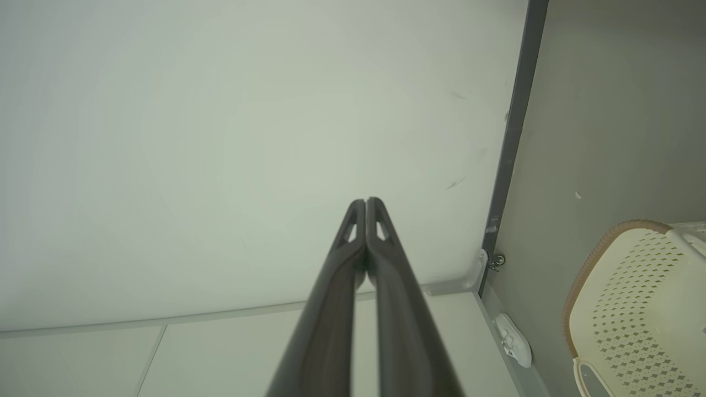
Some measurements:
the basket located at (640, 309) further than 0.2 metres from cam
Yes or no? Yes
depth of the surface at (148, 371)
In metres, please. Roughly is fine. 0.79
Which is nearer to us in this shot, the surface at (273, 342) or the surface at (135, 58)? surface at (135, 58)
